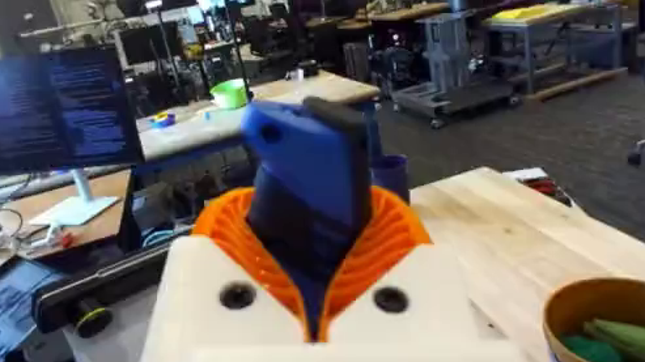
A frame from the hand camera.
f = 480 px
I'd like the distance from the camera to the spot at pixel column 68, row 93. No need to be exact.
Around 115cm
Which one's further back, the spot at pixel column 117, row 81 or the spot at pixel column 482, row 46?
The spot at pixel column 482, row 46
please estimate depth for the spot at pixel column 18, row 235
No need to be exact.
Around 122cm
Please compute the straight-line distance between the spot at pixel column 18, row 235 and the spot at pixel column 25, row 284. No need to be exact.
Around 41cm
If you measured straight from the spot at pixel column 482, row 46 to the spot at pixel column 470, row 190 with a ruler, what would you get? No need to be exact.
Around 387cm
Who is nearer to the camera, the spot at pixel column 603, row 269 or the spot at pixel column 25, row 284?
The spot at pixel column 603, row 269
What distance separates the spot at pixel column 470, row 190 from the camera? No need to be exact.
Around 102cm
